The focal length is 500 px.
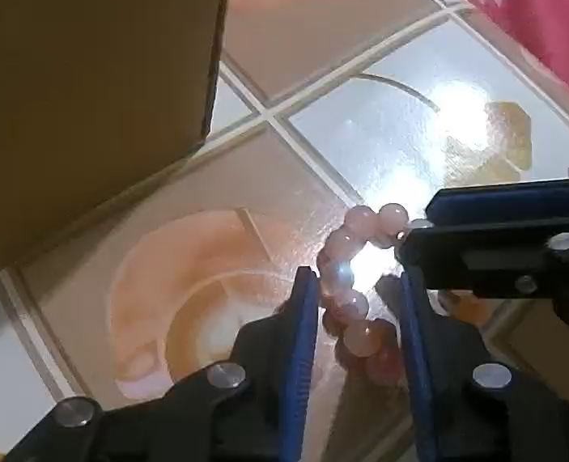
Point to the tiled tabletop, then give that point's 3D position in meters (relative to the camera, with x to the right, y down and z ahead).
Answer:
[404,125], at (0.041, -0.036, 0.164)

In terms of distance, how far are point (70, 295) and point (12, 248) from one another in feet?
0.07

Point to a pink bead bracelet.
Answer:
(356, 285)

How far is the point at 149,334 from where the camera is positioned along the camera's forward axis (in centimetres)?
12.1

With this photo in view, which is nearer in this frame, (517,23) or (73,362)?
(73,362)

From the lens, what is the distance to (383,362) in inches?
4.95

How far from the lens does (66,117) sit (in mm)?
100

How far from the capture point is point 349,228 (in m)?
0.14

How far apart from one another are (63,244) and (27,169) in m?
0.03

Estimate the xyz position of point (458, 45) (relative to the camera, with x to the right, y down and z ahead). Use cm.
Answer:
(6.9, -7.4, 18.1)

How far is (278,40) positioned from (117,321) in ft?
0.38

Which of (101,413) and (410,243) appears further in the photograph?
(410,243)

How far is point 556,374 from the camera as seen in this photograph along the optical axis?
0.425 ft

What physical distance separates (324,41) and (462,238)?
0.10 m

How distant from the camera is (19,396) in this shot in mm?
106

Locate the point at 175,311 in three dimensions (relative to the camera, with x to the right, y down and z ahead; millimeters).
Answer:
(-28, 21, 126)

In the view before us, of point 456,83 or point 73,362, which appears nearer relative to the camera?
point 73,362

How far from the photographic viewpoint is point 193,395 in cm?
7.7

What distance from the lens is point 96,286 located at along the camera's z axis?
125 millimetres
